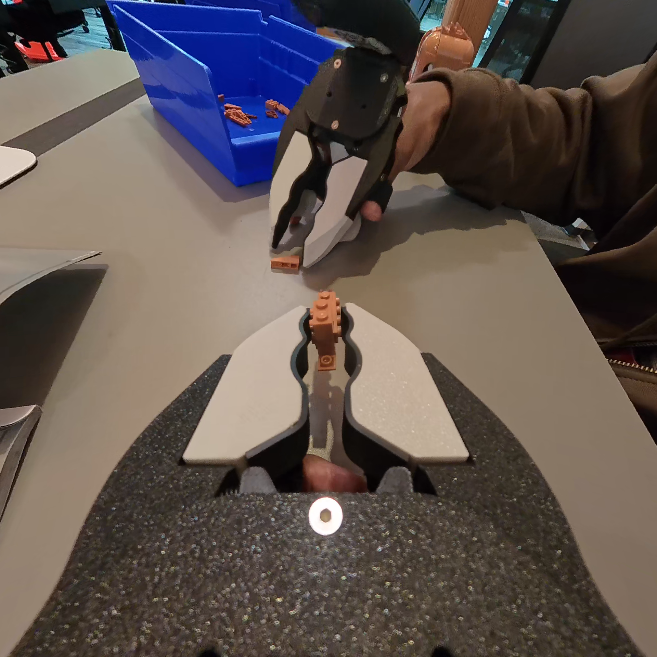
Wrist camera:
What's the as-the-crow-flies distance from the blue bin near (x=213, y=106) to the spot at pixel (x=301, y=315)?

The 3D distance between the blue bin near (x=213, y=106) and the spot at pixel (x=301, y=315) comes to 25.2 centimetres.

The spot at pixel (x=138, y=39) and the spot at pixel (x=656, y=649): distance?

The spot at pixel (x=656, y=649) lies at a distance from the spot at pixel (x=138, y=39) of about 63.3 centimetres.

Do you think the spot at pixel (x=46, y=0) or the blue bin near (x=213, y=106) is closer to the camera?

Of the blue bin near (x=213, y=106) and the spot at pixel (x=46, y=0), the one nearer the lens is the blue bin near (x=213, y=106).

Hey, which is nearer the camera, the spot at pixel (x=11, y=308) or the spot at pixel (x=656, y=649)?

Depth-wise, of the spot at pixel (x=11, y=308) and the spot at pixel (x=656, y=649), the nearer is the spot at pixel (x=656, y=649).

What is the depth separation between the spot at pixel (x=301, y=315) and the spot at pixel (x=79, y=69), the farther of the two?

Relative to the camera, the spot at pixel (x=79, y=69) is deeper than the spot at pixel (x=301, y=315) by 35.0 centimetres.

How far back from the lens is the spot at pixel (x=138, y=39)?

In camera coordinates, the spot at pixel (x=138, y=39) has a depth of 31.7 centimetres.

